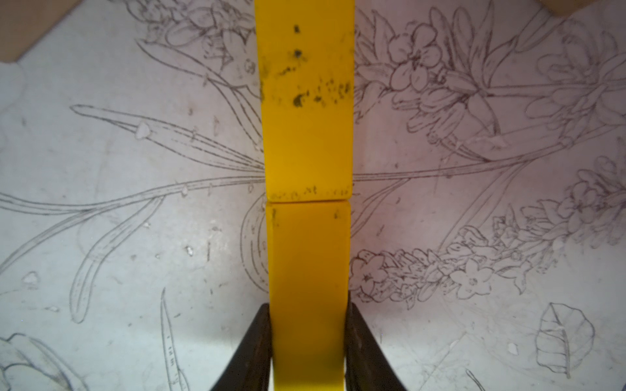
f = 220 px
### How far from the camera would you say the end yellow bar at (308, 254) is?
(1) 0.024 m
(2) 0.053 m
(3) 0.036 m
(4) 0.079 m
4

### distance from the surface at (511, 28) to the end yellow bar at (308, 254)?
(1) 0.176 m
(2) 0.111 m
(3) 0.280 m
2

### How far is the surface at (492, 255) located from the surface at (507, 180)?
(1) 0.064 m
(2) 0.034 m
2

### For this image, determine the depth of the surface at (188, 155).
(1) 0.084 m
(2) 0.041 m
1

### Could you work out the distance between the surface at (188, 155) and the surface at (497, 103)?
(1) 0.125 m
(2) 0.184 m
(3) 0.085 m
(4) 0.058 m
1

### Give me the range from the camera to the surface at (149, 322).
(1) 0.046 m
(2) 0.423 m
(3) 0.202 m
(4) 0.097 m
4

